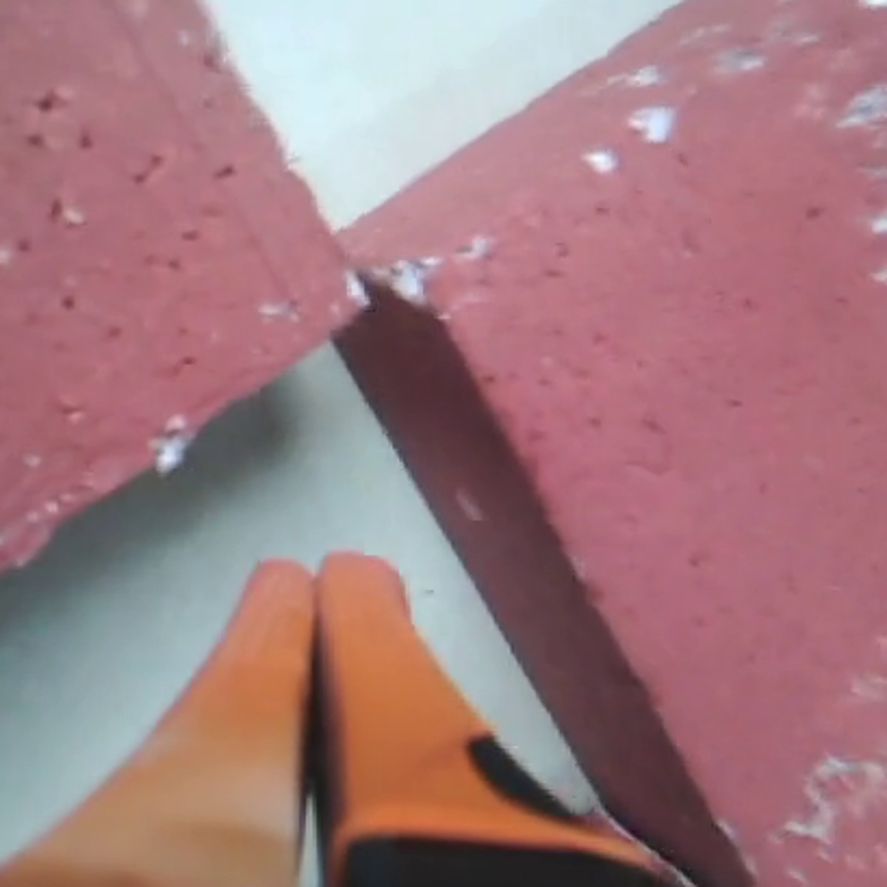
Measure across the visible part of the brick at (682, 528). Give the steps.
Actual size ≈ 15.1 cm
Edges: (682, 5), (682, 864)
Apparent size = 864 - 5 = 859 px
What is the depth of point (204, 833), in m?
0.067
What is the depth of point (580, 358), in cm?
14.6
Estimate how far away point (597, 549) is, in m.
0.152
